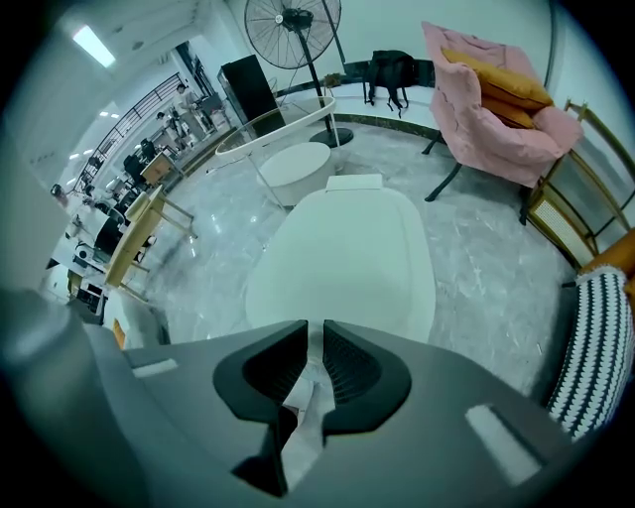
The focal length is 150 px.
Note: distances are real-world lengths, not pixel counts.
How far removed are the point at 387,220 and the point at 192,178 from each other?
10.799 ft

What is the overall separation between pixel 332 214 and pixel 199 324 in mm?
938

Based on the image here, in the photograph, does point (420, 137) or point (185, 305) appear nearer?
point (185, 305)

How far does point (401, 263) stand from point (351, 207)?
104mm

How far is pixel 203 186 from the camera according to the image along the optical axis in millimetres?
1615

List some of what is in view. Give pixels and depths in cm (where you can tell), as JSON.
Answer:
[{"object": "floor fan", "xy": [292, 20]}, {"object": "round white table", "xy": [288, 150], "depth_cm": 88.0}, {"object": "pink chair", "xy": [464, 111]}, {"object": "lid", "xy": [348, 258], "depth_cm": 17.0}]

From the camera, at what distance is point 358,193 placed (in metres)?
0.232

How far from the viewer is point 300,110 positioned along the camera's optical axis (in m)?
0.698

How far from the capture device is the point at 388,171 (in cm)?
81.2

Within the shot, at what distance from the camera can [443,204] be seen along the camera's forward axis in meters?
0.604

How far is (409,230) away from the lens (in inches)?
6.71

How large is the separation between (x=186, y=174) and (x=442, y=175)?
13.016ft

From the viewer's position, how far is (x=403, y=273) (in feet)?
0.480

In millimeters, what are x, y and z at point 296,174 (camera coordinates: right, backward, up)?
(-102, -687, 362)

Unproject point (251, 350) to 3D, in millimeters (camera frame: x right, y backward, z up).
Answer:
(-32, -60, -50)

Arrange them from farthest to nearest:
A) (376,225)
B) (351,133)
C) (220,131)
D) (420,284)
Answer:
1. (220,131)
2. (351,133)
3. (376,225)
4. (420,284)

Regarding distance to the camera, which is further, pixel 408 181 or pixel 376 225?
pixel 408 181

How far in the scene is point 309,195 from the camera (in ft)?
0.867
